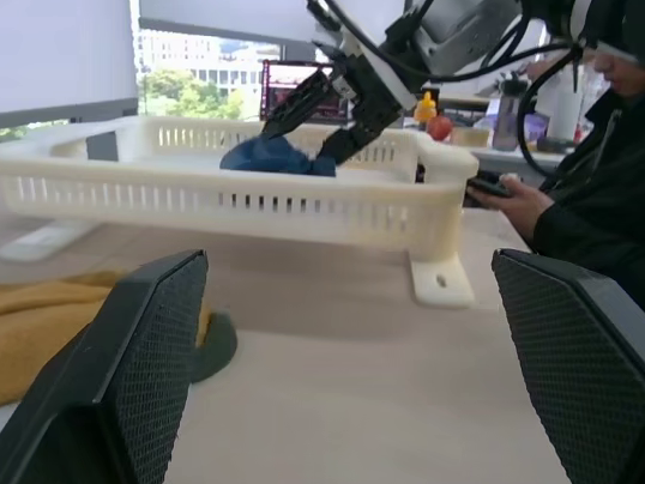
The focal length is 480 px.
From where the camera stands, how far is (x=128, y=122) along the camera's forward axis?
1.732 ft

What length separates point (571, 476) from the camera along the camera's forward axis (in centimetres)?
7.7

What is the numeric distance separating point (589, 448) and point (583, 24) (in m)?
0.298

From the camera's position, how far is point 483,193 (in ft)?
2.707

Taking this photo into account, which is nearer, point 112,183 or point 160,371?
point 160,371

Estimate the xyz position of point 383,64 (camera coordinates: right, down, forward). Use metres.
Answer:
(0.045, -0.134, 0.353)

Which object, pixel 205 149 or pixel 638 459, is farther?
pixel 205 149

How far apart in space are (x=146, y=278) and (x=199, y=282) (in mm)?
22

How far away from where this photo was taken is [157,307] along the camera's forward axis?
0.239 ft

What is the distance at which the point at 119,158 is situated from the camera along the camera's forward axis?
1.668 feet

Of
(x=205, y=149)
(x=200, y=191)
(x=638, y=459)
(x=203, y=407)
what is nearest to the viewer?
(x=638, y=459)

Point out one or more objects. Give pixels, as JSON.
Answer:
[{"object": "phone", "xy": [493, 188]}]

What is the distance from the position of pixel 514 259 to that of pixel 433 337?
24.2cm

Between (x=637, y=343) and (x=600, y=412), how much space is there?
12 mm

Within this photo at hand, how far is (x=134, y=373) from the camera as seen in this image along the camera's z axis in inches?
2.51

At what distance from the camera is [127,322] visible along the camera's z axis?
0.067m

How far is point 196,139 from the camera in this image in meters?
0.545

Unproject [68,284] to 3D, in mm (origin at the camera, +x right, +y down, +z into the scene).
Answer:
(-179, 30, 327)
